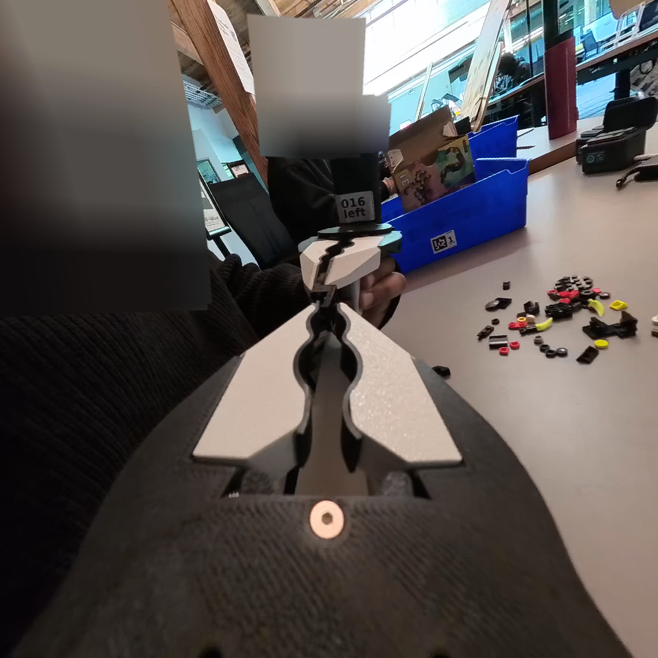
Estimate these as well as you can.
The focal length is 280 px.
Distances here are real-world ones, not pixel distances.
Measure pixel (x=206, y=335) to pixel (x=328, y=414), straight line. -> That's roughly 16.0 cm.
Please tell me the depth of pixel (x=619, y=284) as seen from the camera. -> Maybe 27.6 cm.
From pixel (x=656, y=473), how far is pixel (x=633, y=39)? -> 294.8 cm or so.
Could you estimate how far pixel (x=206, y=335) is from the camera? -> Pixel (x=206, y=335) sits about 30.2 cm away.
